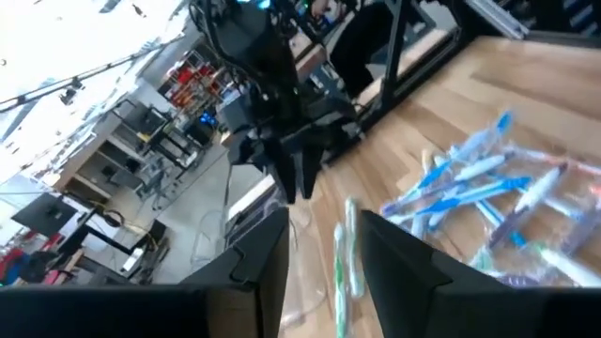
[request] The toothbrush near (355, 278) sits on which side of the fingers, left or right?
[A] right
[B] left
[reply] A
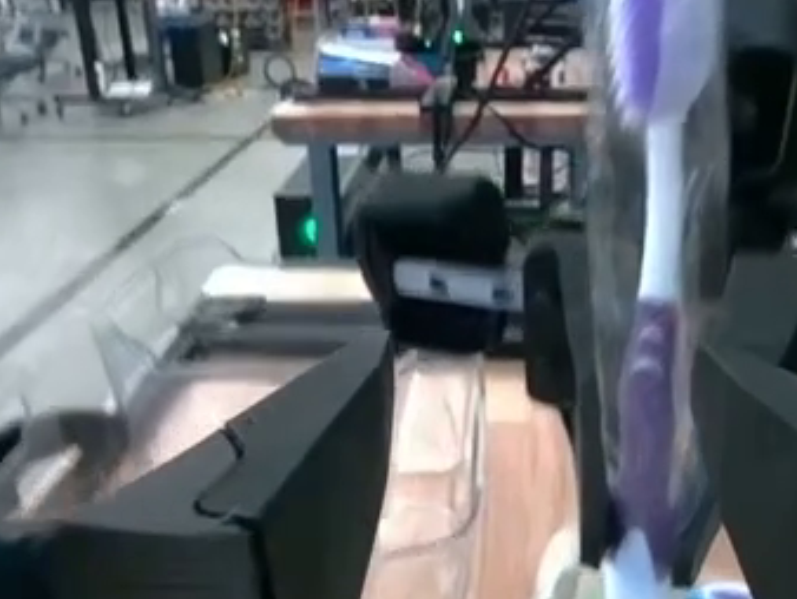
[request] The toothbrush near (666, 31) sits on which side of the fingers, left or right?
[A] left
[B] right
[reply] B
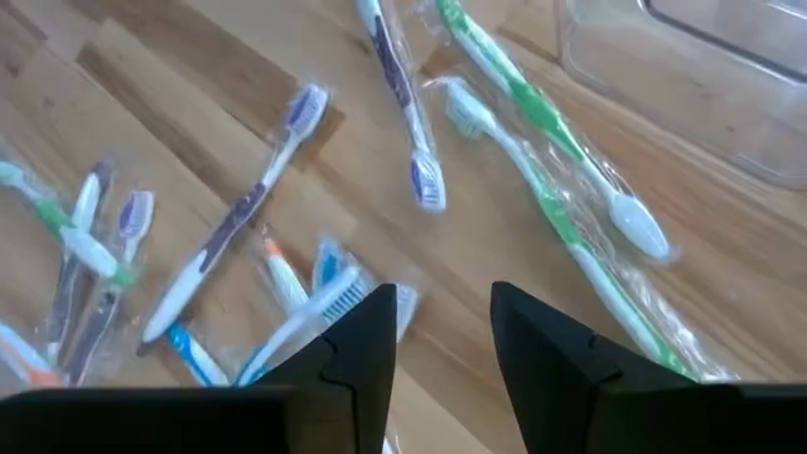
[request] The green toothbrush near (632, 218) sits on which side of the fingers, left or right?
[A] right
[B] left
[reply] A
